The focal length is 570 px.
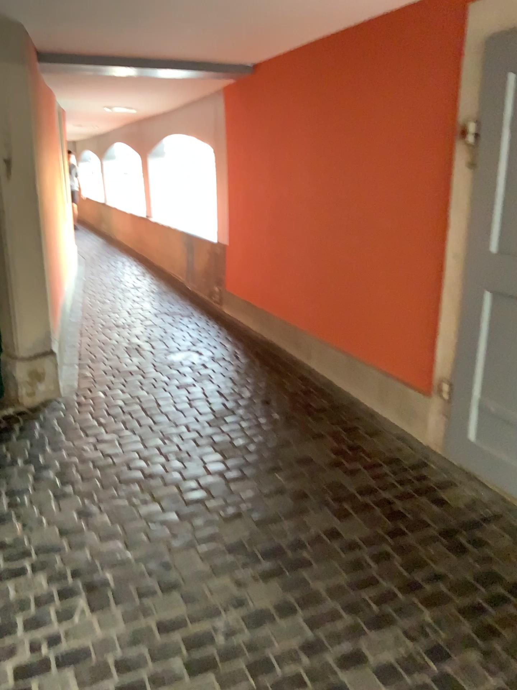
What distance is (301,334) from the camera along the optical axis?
13.6 feet

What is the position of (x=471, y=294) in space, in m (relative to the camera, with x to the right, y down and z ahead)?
(0.94, -0.22, 2.53)

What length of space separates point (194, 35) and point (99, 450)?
2.33 metres

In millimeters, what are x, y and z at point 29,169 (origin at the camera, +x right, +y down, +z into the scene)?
(-1278, -961, 3180)

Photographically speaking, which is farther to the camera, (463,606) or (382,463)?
(382,463)

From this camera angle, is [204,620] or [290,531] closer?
[204,620]

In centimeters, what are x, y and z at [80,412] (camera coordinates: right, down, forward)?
(-105, 41, 336)

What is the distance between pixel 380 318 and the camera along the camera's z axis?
128 inches

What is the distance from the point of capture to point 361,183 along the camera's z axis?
325 cm

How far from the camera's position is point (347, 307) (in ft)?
11.7

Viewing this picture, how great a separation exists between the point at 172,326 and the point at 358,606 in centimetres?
343

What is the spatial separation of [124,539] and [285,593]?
68 centimetres

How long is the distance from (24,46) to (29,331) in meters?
1.61

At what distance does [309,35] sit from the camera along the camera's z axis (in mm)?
3289

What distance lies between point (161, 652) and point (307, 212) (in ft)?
9.42

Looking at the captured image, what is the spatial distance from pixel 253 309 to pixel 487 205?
273cm

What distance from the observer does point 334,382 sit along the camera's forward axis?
3.73 m

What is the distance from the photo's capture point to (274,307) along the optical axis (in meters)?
4.54

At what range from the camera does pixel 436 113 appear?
265 cm

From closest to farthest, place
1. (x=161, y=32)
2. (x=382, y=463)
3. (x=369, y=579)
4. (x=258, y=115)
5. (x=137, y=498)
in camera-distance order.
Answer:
(x=369, y=579) → (x=137, y=498) → (x=382, y=463) → (x=161, y=32) → (x=258, y=115)

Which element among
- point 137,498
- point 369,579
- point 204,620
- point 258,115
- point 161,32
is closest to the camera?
point 204,620

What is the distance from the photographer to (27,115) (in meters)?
3.17
